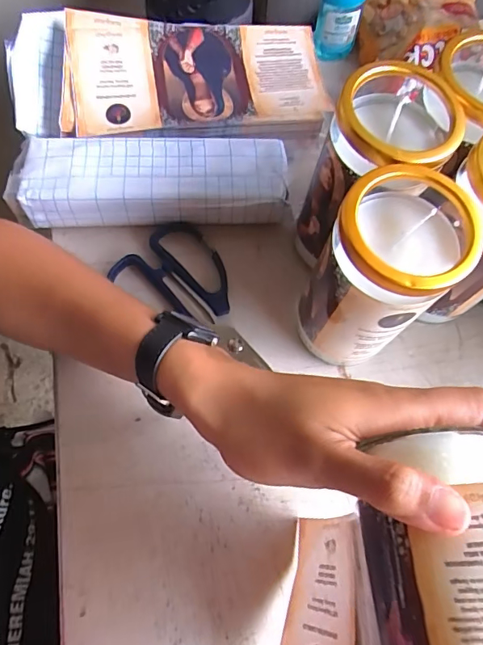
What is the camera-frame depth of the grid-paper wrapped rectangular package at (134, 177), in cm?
36.4
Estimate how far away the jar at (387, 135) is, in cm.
31.0
